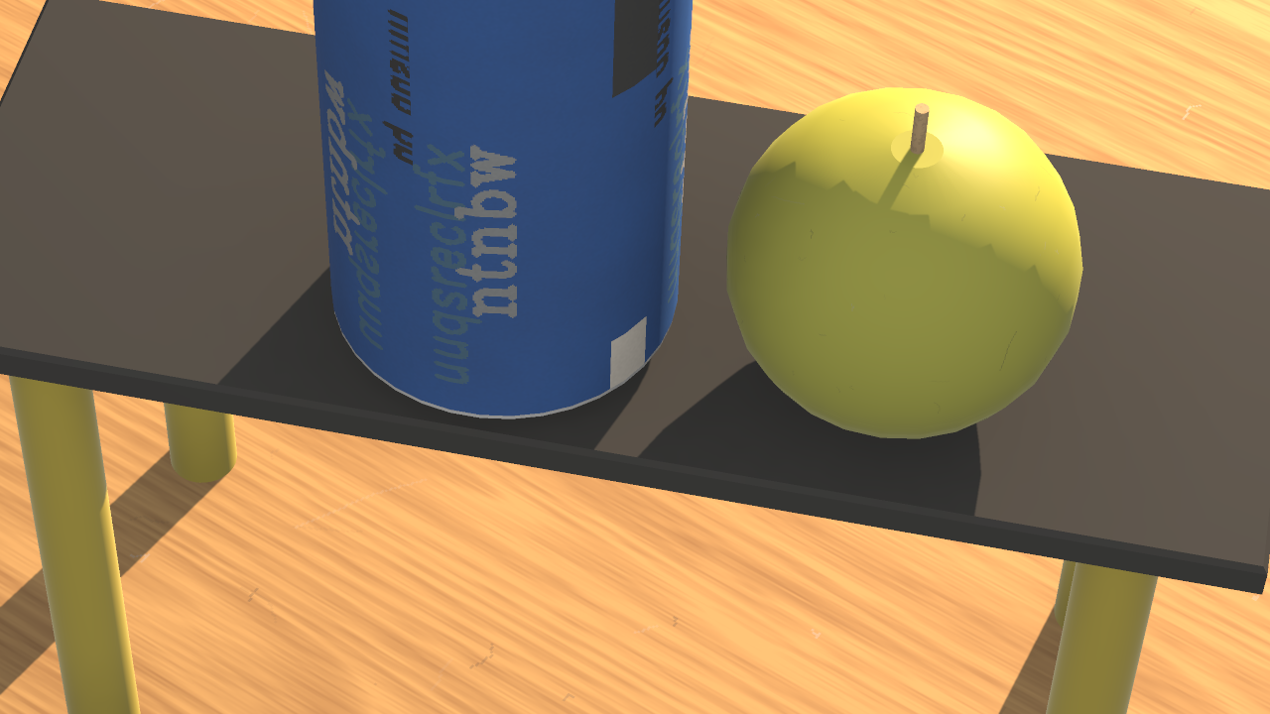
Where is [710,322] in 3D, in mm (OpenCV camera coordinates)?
(15, -7, 663)

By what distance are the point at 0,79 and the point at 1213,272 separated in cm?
35.5

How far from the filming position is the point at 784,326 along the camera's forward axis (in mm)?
614

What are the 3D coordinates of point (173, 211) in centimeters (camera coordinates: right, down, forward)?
(-9.0, -2.8, 67.8)

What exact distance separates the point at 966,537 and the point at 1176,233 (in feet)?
0.279

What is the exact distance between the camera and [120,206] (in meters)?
0.679

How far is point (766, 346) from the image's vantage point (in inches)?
24.45

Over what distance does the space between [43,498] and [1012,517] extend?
0.195 meters

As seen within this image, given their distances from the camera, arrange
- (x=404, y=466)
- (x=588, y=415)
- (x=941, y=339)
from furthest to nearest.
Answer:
(x=404, y=466) → (x=588, y=415) → (x=941, y=339)

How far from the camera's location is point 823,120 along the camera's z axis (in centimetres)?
62.2

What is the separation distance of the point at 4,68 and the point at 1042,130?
267 millimetres

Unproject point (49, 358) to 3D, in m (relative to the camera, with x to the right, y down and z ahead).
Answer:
(-0.110, 0.000, 0.653)

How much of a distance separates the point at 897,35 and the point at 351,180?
326 mm

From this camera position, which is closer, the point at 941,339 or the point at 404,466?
the point at 941,339

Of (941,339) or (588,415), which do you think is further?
(588,415)

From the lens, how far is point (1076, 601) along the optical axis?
0.654m

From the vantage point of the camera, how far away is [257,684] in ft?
2.528

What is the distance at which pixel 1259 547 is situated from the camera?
0.631 m

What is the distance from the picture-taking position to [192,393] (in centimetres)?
65.2

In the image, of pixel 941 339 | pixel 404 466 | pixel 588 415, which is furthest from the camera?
pixel 404 466

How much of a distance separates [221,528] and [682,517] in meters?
0.106

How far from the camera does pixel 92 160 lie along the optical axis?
0.687 metres
